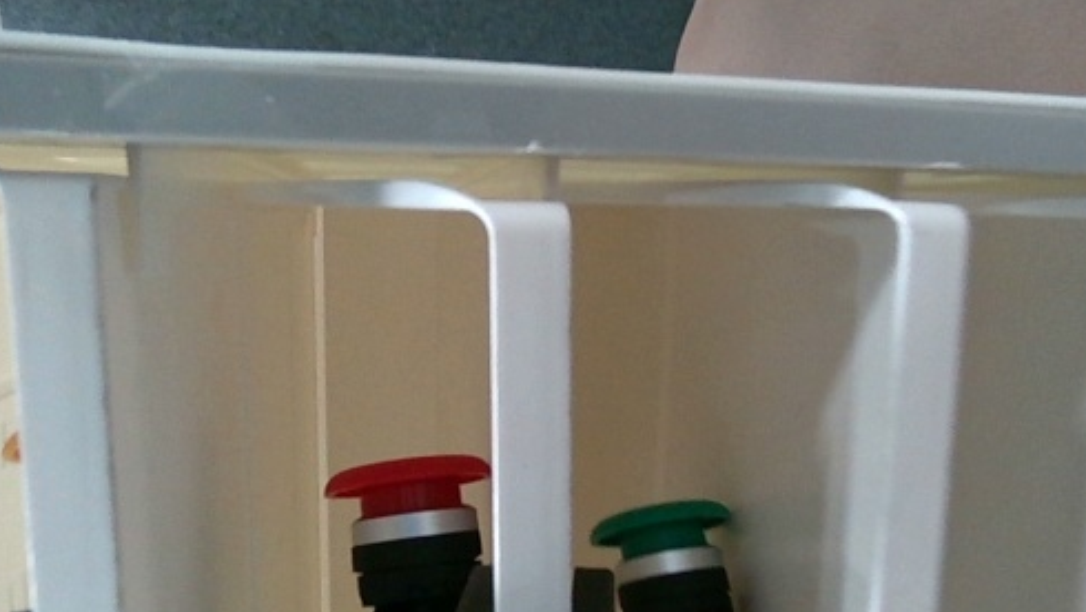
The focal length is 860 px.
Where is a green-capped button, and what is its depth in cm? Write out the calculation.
Position in the image: (659, 526)
Endpoints: (593, 539), (728, 517)
Size in pixels = √((728 - 593)² + (539 - 517)²) = 137 px
Physical size ≈ 3.6 cm
Depth = focal length × physical size / size in pixels = 860 × 3.6 / 137 = 22.6 cm
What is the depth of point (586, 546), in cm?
27.6
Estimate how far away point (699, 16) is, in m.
0.533
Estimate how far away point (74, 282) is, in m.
0.123
